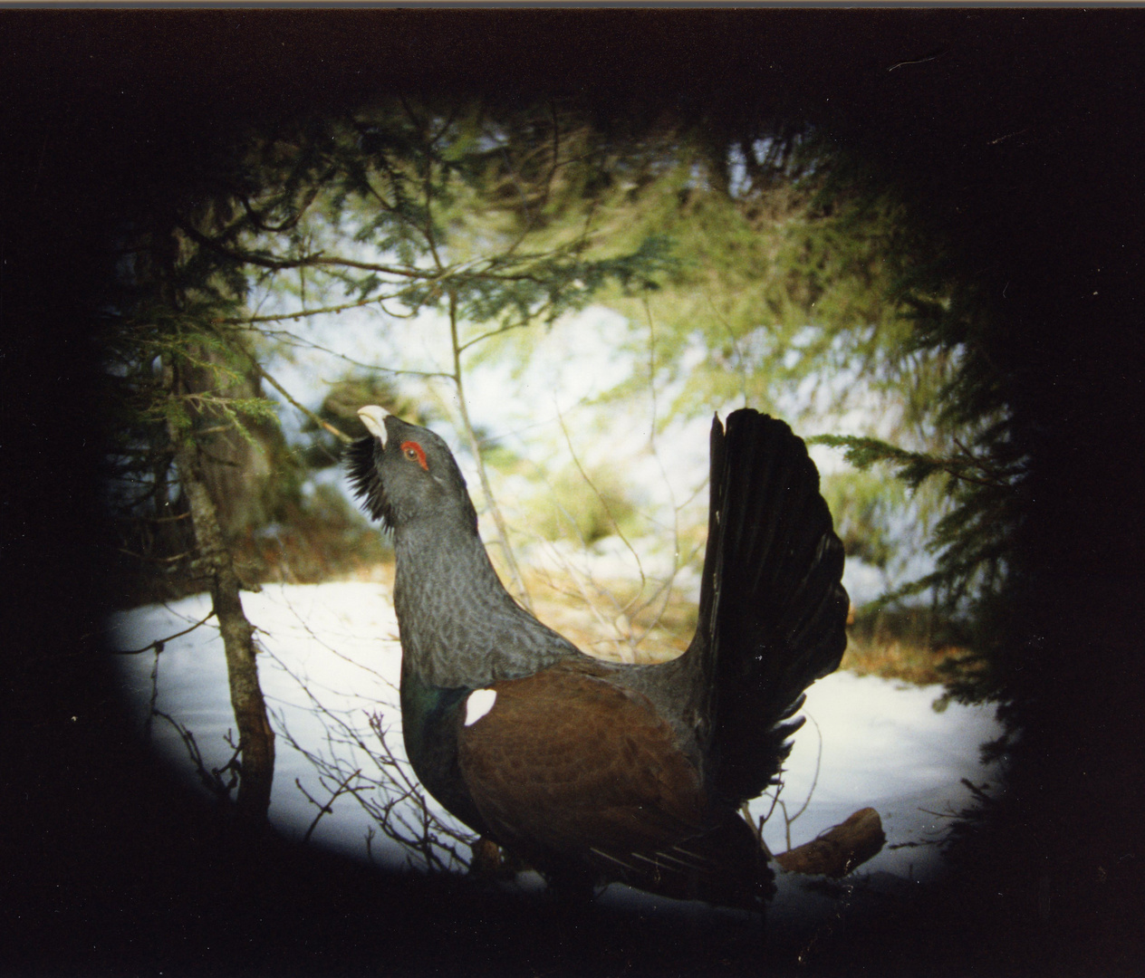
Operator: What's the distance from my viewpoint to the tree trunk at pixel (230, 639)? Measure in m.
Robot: Approx. 1.62 m
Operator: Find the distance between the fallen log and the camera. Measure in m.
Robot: Approx. 1.59 m
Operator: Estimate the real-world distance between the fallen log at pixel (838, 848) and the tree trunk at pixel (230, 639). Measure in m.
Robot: Approx. 1.00 m
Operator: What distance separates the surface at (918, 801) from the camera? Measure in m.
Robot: Approx. 1.61 m
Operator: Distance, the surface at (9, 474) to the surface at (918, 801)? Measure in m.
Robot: Approx. 1.51 m
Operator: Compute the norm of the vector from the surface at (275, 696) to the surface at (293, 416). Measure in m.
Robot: Approx. 0.44 m
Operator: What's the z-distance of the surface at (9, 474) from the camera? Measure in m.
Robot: Approx. 1.62 m
